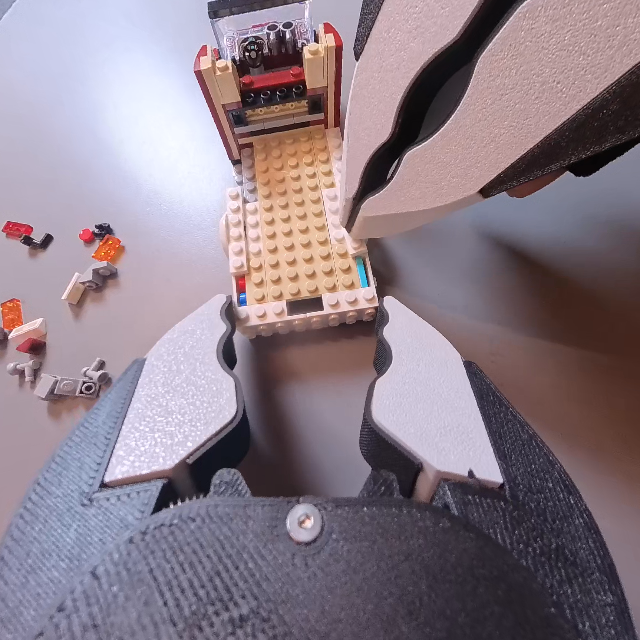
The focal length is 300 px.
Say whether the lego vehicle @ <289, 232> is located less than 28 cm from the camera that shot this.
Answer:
yes
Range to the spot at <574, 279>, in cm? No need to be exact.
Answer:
15 cm
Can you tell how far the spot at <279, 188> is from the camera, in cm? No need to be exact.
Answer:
15 cm
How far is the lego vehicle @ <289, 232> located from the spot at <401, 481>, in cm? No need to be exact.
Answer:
11 cm
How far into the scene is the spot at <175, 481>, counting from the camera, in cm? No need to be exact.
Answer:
6 cm
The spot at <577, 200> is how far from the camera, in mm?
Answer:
164 mm
